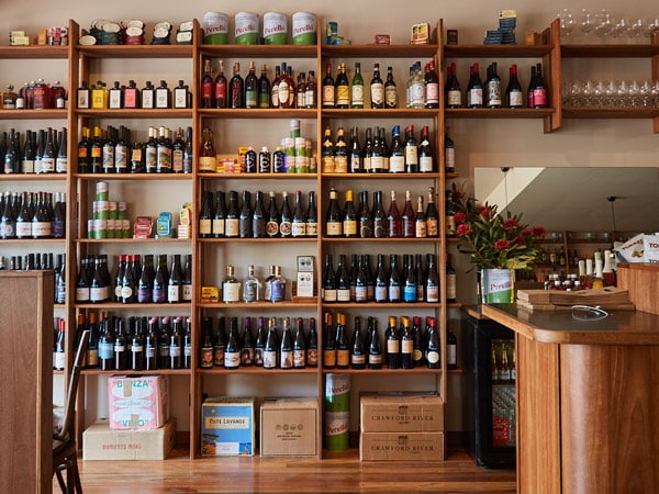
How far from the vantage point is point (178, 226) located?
3666 mm

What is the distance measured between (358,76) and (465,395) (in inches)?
85.9

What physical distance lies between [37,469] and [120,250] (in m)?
2.20

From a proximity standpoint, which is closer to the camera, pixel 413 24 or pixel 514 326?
pixel 514 326

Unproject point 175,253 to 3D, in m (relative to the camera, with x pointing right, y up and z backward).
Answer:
(-1.03, -0.04, -3.77)

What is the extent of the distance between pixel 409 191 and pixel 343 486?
1.81 m

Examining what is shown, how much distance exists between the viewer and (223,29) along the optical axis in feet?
12.0

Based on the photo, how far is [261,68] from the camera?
3.73m

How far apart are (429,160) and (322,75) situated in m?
0.90

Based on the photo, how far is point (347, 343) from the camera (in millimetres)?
3619

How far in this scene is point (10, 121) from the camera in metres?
3.81

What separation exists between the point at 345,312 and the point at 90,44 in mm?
2393

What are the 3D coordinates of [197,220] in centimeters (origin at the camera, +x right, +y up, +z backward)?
(-83, 17, -355)

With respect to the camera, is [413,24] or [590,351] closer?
[590,351]

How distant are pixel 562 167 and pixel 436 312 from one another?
1295mm

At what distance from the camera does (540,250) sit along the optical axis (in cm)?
374

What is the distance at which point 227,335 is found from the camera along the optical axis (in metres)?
3.73

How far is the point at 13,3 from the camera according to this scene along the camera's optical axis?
12.6ft

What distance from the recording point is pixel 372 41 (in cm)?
382

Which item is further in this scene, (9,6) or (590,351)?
(9,6)

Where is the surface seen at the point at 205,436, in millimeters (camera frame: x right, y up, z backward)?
(-772, -1184, -3521)
